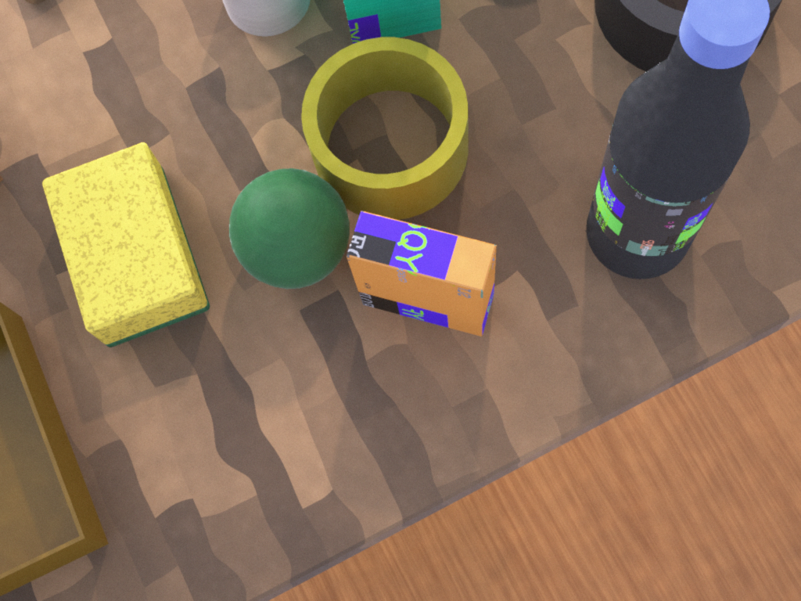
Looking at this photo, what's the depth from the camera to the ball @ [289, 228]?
I'd say 57.0 cm.
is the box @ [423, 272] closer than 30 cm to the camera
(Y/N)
N
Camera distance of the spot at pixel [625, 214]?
Somewhere near 54.1 cm.
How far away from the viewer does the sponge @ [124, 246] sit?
Depth: 60.2 cm.
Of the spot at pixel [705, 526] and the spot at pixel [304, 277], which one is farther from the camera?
I think the spot at pixel [705, 526].
